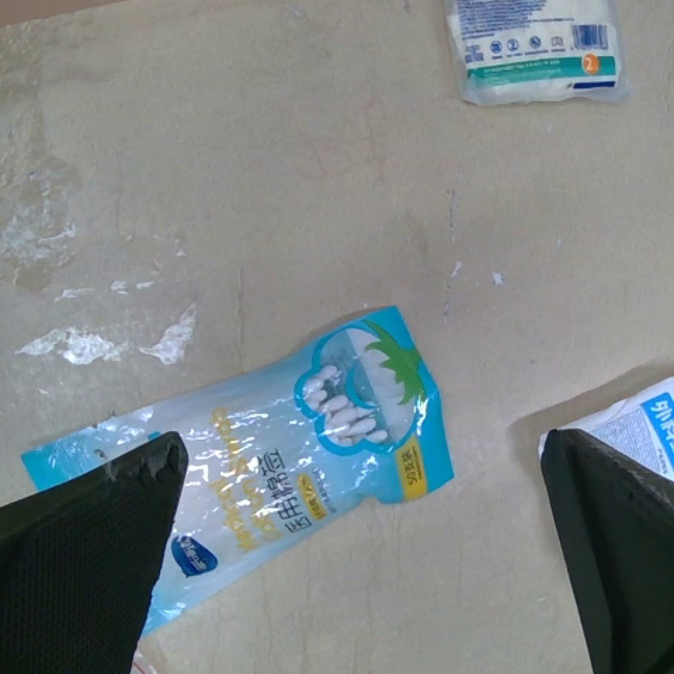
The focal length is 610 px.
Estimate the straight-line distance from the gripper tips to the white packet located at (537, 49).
22.4 cm.
